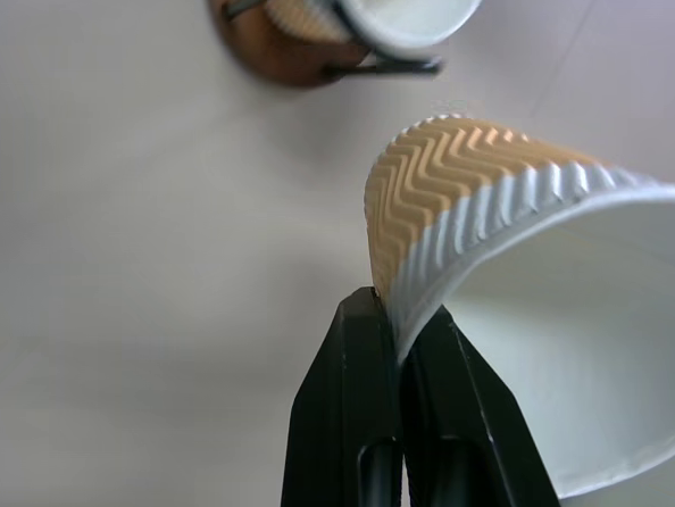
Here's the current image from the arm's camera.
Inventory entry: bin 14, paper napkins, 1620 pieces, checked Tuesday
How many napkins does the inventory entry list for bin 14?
1620 pieces
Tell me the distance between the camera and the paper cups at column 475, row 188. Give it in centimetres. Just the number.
6.9
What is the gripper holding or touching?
The rim of a paper cup
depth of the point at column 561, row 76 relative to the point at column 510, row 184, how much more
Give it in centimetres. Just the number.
31.7
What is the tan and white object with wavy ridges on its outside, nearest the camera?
A ripple-wall paper cup
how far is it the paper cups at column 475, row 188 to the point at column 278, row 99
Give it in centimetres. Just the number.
22.5
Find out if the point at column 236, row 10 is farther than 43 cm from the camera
No
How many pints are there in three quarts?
There are six pints in three quarts.
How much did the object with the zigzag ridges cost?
Can't tell from the photo
